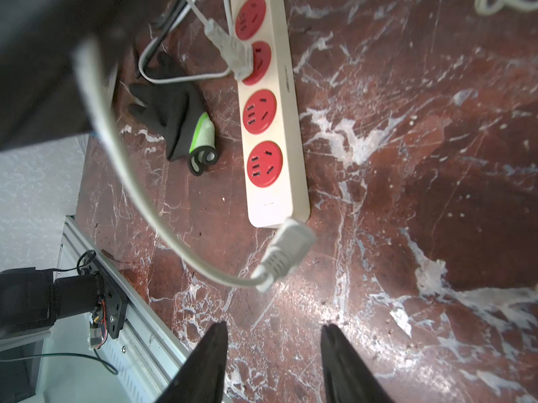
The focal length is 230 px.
fingertips to the black glove at (181,115):
27.8 cm.
hand-cam up/down offset from the gripper axis to the power strip at (271,122):
Up 6.0 cm.
end effector to the power strip at (271,122) axial:
13.5 cm.
sideways alignment to the power strip at (271,122):
Left 0.2 cm.
